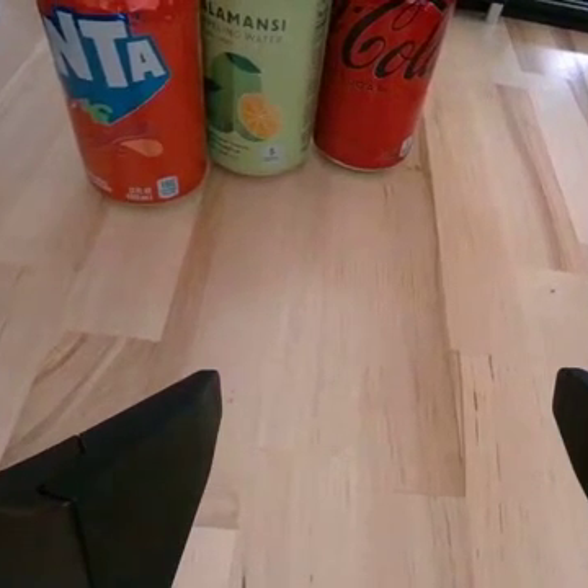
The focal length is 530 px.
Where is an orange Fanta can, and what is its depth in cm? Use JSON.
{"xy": [124, 41], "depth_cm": 21.4}
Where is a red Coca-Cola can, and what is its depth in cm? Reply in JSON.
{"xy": [386, 31], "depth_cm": 26.4}
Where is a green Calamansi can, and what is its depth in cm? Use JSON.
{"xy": [262, 35], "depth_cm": 24.6}
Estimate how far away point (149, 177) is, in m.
0.271
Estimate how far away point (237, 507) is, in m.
0.206
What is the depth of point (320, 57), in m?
0.279
